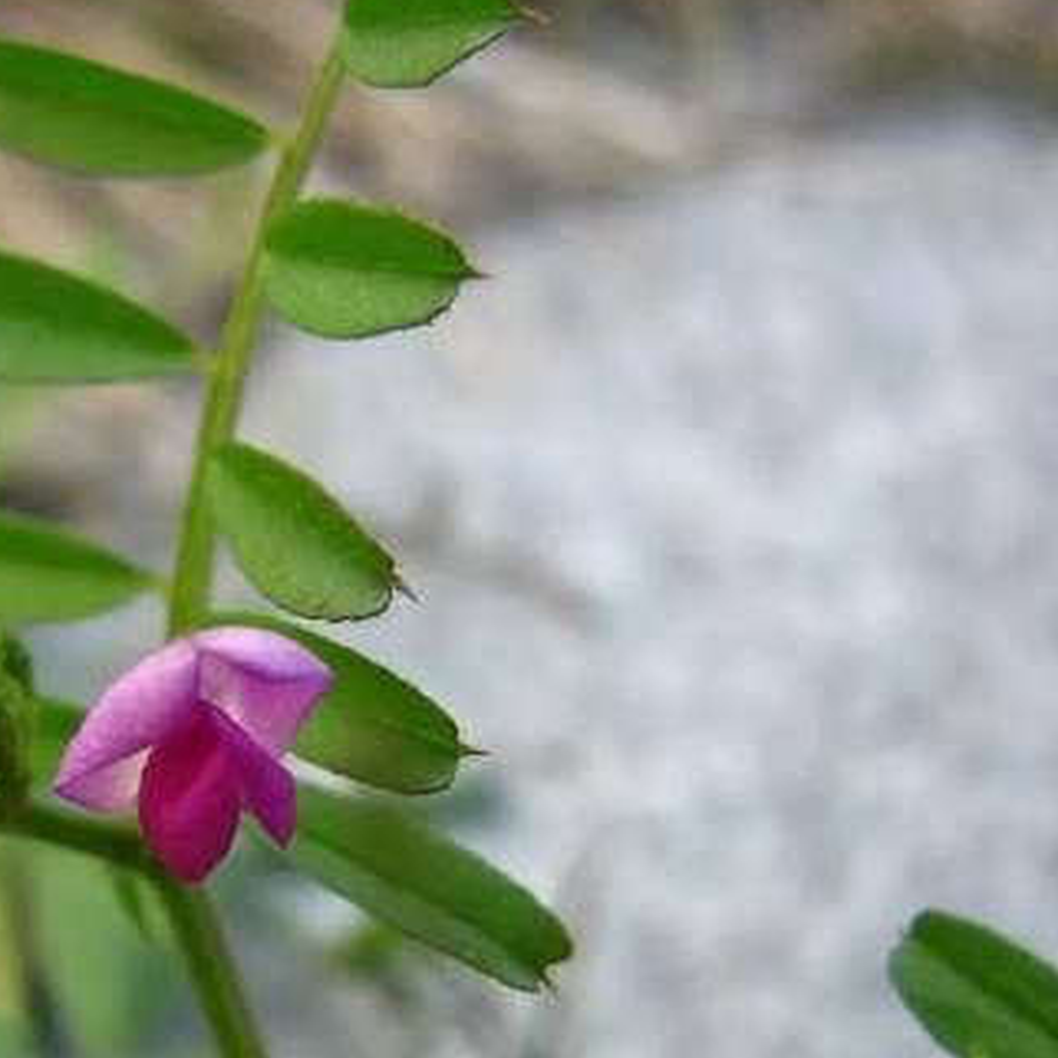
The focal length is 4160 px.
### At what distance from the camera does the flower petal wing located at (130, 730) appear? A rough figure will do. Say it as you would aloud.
Nineteen centimetres.

